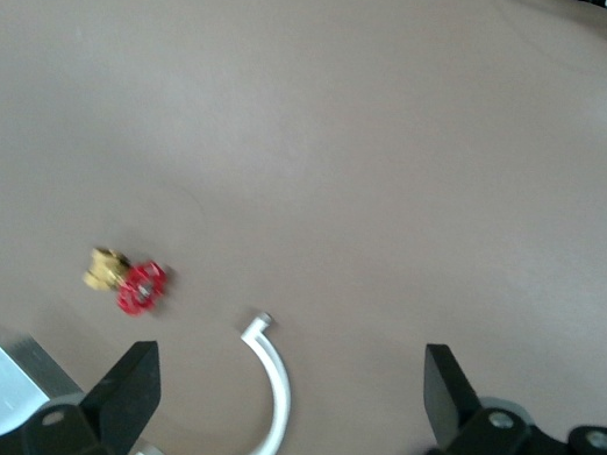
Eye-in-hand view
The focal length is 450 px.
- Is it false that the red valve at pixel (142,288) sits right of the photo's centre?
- Yes
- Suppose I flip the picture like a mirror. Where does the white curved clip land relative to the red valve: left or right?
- Left
